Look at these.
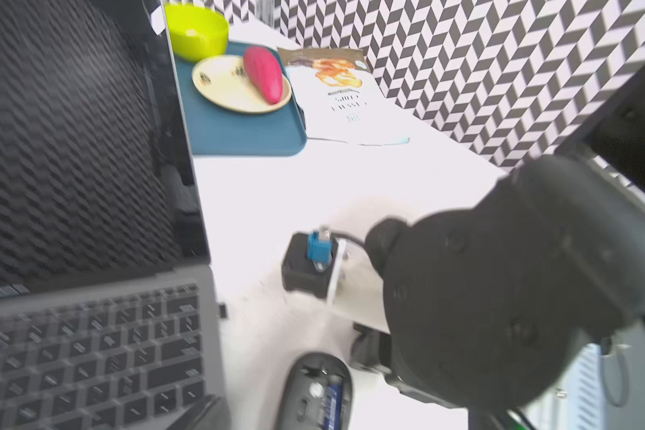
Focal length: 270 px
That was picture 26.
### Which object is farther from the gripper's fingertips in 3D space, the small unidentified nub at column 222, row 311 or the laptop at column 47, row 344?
the laptop

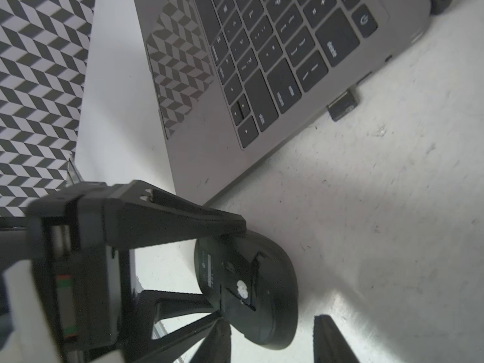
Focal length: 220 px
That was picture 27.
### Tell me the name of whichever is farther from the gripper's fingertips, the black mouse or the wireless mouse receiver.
the wireless mouse receiver

